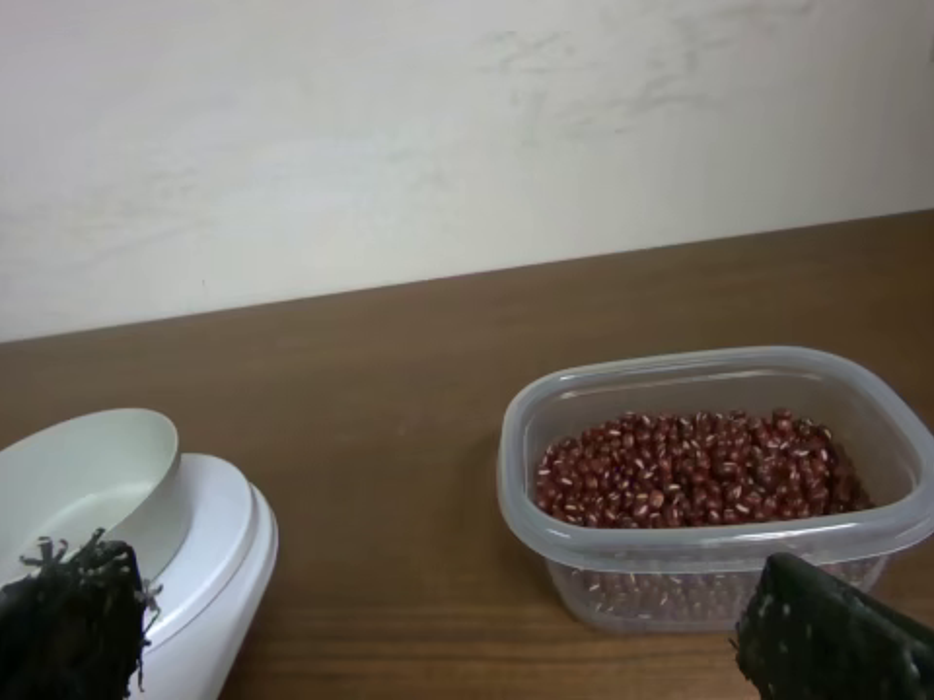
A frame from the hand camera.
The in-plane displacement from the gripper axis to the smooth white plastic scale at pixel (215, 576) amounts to 11.0 centimetres left and 14.2 centimetres down.
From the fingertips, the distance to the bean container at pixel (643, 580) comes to 16.2 centimetres.
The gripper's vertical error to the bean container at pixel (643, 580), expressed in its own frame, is 10.3 centimetres down.
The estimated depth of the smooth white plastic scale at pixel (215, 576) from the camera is 28.6 centimetres.
